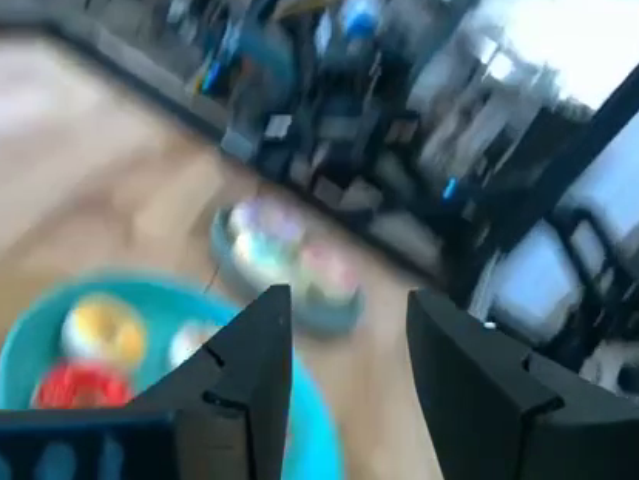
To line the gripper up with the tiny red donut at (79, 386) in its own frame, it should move 11.7 centimeters to the left and 9.2 centimeters down.
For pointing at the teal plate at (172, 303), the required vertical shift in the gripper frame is down.
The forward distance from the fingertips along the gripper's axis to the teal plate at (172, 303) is 19.9 centimeters.
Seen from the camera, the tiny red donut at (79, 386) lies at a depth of 22.7 centimeters.
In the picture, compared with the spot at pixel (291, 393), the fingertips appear higher.
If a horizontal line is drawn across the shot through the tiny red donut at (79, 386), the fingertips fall above it.
